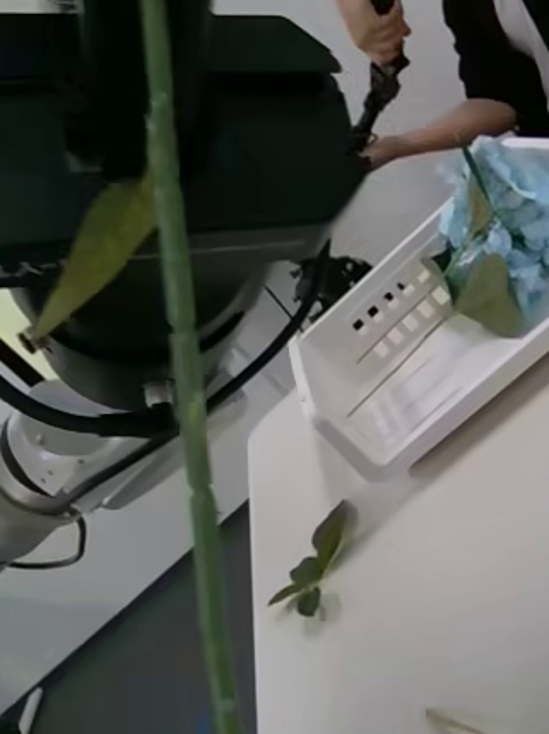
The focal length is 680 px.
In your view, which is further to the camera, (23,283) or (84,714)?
(84,714)

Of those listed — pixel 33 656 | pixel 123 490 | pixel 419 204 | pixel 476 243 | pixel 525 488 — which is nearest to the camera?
pixel 123 490

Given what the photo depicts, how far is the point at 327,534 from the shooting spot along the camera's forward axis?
0.669 metres

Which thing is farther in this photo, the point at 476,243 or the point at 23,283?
the point at 476,243

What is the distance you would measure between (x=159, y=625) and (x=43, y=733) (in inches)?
27.46

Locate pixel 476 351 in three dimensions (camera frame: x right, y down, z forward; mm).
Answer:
(220, -16, 724)

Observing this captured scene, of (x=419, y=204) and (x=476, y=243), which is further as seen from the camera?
(x=419, y=204)

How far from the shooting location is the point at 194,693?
2.134 meters

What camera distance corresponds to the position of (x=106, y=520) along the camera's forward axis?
2.799 m

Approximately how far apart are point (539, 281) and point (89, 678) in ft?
8.953

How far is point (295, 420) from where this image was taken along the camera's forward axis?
998 millimetres

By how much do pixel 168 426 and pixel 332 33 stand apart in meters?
2.114

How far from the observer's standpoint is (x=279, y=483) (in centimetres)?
87.9

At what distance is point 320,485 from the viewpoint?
2.587ft

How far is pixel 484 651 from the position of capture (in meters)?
0.440

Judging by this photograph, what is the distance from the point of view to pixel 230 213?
0.173m

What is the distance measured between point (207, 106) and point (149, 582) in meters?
2.974

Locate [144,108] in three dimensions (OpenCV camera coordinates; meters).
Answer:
(-0.029, -0.059, 0.157)

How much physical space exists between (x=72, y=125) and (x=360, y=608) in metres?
0.499

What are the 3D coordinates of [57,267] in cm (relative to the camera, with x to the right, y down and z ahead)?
(-5.3, -2.4, 16.9)

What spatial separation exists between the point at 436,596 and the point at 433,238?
1.523 feet

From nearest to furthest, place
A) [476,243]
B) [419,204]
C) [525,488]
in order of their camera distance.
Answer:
[525,488] → [476,243] → [419,204]

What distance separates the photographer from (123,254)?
6.64 inches
